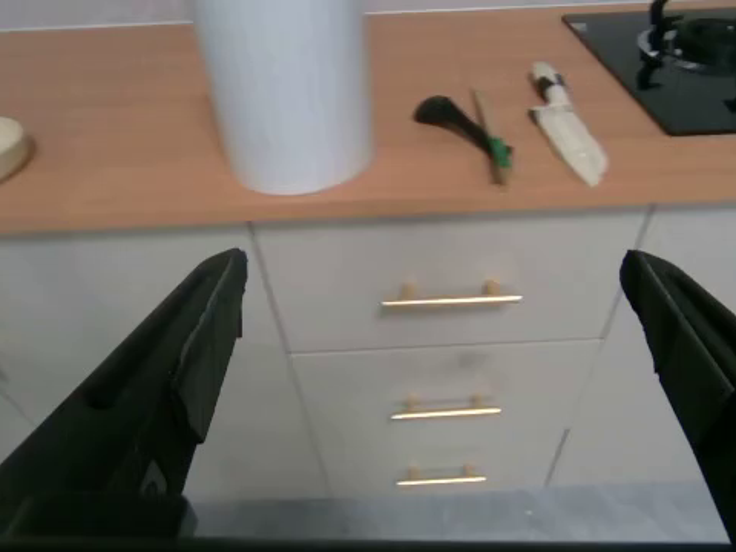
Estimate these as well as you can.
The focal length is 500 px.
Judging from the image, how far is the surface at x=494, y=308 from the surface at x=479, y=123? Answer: 7.3 inches
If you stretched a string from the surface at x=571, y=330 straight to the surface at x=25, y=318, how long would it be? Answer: 22.3 inches
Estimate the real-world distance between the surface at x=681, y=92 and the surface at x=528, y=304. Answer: 10.8 inches
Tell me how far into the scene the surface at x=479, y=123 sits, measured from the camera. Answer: 19.0 inches
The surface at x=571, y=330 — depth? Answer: 20.9 inches
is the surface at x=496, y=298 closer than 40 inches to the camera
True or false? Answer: true
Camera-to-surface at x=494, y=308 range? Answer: 19.9 inches
